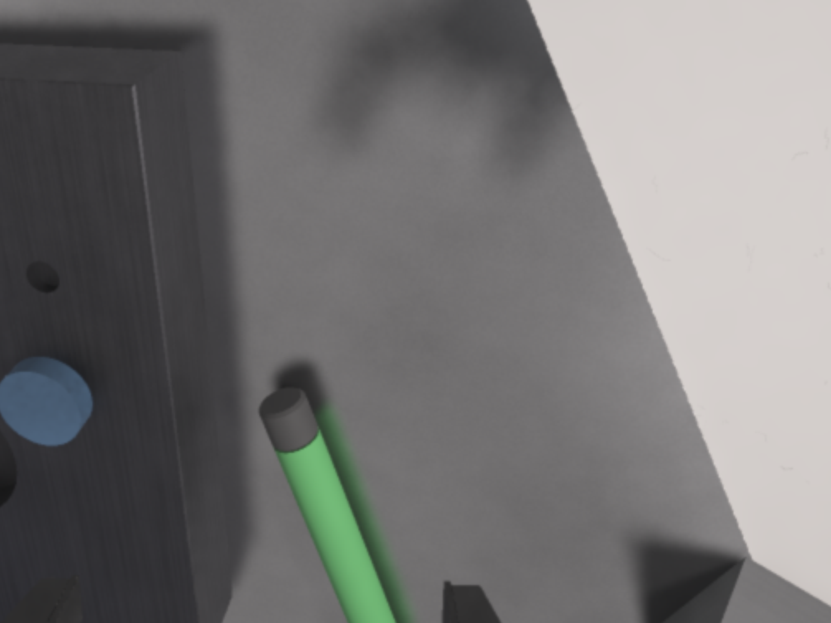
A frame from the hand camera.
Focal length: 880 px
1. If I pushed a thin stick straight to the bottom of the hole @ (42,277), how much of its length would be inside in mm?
roughly 4 mm
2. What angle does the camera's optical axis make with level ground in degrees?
roughly 58°
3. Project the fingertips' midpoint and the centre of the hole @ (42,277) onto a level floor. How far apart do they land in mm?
roughly 77 mm
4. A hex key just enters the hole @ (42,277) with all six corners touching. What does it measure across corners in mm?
roughly 9 mm
